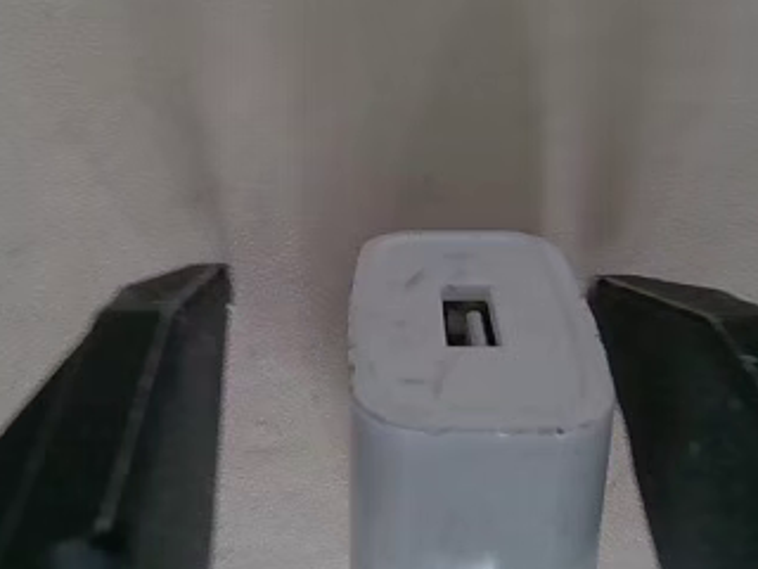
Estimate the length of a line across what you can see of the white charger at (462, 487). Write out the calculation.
Physical span: about 2.3 cm
Opposite edges: (351, 487), (605, 487)
Span in the image = 605 - 351 = 254 px
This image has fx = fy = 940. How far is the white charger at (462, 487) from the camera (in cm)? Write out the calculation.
Depth = focal length * physical span / span in the image = 940 * 2.3 / 254 = 8.5 cm
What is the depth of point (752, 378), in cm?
7.4
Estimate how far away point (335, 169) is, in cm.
10.8
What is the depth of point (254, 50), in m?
0.104
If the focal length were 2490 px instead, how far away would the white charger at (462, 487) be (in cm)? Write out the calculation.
Depth = focal length * physical span / span in the image = 2490 * 2.3 / 254 = 22.5 cm
